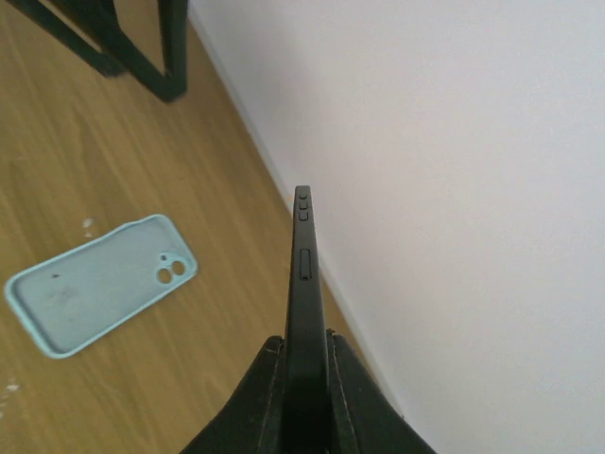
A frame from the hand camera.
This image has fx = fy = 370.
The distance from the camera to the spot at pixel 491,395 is 0.480 m.
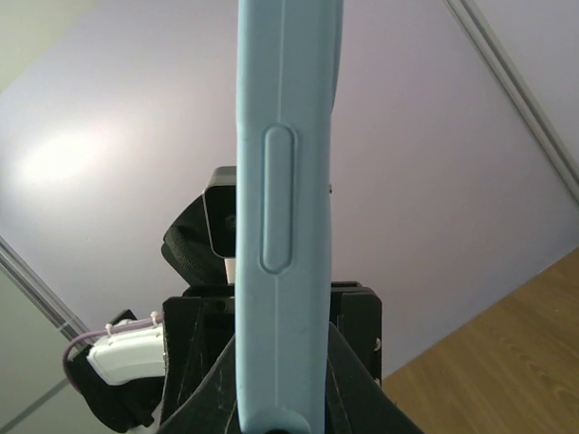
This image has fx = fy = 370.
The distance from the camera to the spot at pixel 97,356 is 0.421 m.
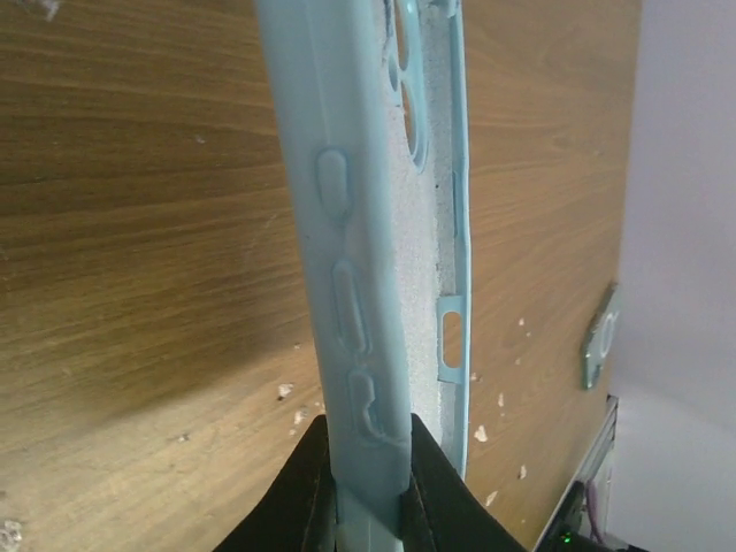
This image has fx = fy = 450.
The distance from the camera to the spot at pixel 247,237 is 0.147 m.
